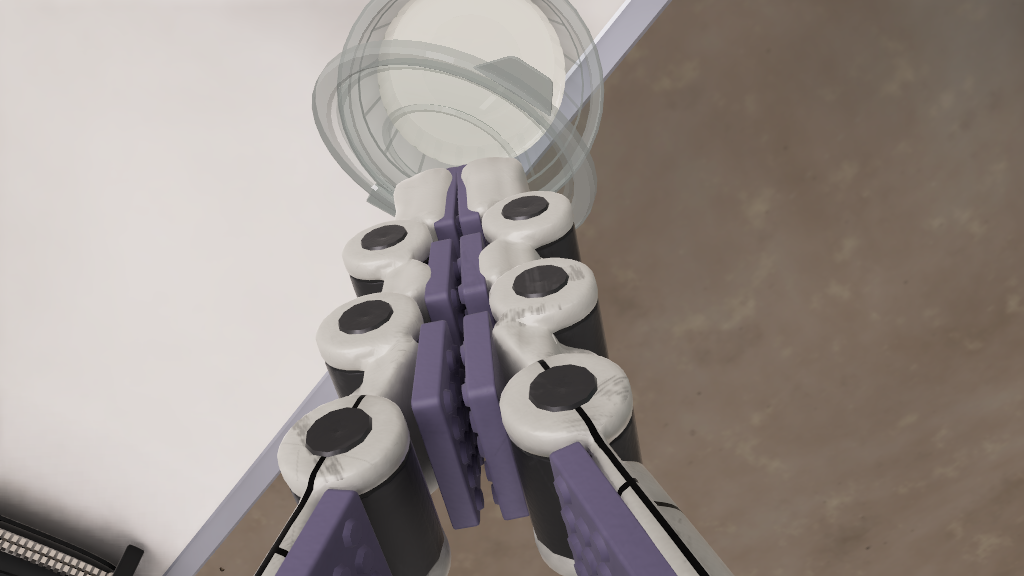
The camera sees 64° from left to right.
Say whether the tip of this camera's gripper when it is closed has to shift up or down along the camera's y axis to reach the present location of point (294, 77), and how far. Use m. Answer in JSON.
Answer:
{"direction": "up", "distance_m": 0.048}

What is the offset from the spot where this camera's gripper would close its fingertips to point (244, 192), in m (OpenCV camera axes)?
(-0.066, -0.020, 0.076)

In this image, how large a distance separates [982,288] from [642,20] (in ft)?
3.376

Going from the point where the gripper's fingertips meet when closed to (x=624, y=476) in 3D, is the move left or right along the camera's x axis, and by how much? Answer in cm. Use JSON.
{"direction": "right", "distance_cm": 1.8}

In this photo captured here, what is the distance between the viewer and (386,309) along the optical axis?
114mm

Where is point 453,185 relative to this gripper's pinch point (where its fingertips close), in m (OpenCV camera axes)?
(-0.003, -0.013, 0.001)

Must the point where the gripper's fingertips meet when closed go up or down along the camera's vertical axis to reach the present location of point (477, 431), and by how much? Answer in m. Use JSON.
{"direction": "down", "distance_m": 0.023}

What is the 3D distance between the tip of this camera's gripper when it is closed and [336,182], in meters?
0.089

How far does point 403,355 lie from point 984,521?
1401 millimetres

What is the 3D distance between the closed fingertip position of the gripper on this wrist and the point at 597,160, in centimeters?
82.9

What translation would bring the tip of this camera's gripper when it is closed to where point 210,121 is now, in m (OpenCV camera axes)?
(-0.072, -0.038, 0.066)

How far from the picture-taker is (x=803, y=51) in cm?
91.0

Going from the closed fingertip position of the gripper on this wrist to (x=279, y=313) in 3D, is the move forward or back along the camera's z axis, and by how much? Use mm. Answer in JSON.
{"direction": "forward", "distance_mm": 94}

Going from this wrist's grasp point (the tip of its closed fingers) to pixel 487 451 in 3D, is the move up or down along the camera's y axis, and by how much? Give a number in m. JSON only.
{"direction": "down", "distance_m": 0.026}

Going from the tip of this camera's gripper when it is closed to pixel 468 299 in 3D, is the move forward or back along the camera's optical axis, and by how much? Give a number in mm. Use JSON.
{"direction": "back", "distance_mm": 32}

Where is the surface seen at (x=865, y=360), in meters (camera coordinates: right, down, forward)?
(0.474, 0.097, 1.104)

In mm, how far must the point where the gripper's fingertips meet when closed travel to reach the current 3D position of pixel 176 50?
110

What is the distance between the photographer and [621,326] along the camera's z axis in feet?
3.494

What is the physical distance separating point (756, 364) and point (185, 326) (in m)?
0.960

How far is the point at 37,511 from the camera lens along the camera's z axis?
27.4cm
